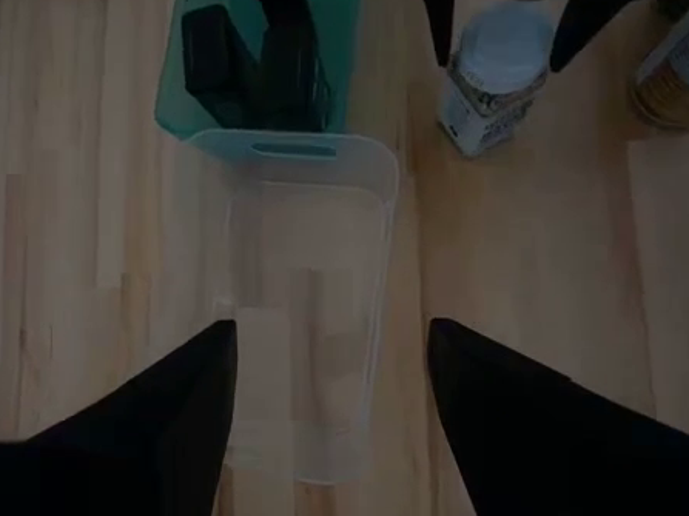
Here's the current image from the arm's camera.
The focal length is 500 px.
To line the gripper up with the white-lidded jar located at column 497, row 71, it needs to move 9.5 centimetres right.
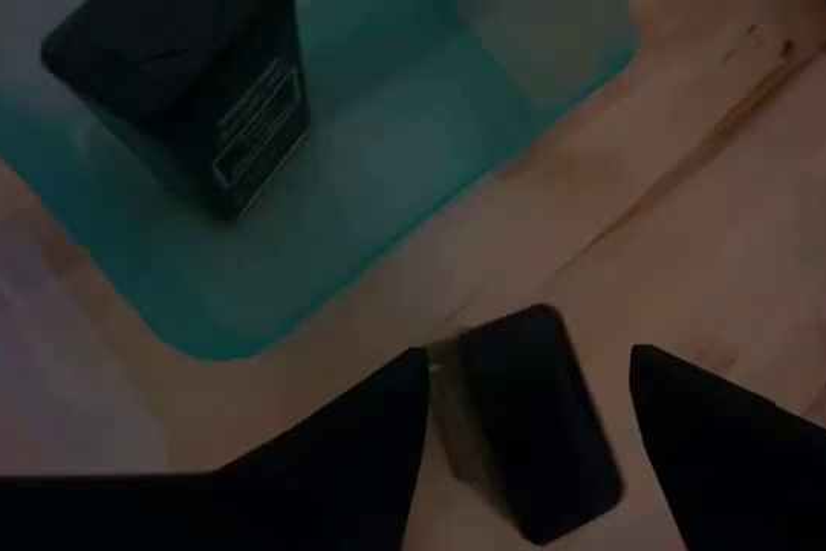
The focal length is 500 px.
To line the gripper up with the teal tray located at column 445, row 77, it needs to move 3.0 centimetres left.
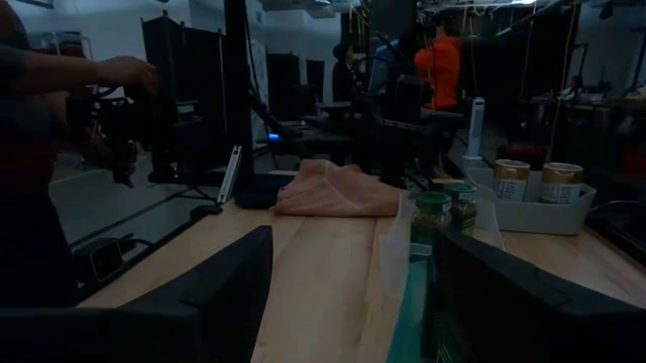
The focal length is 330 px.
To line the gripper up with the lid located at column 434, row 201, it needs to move 12.3 centimetres right.
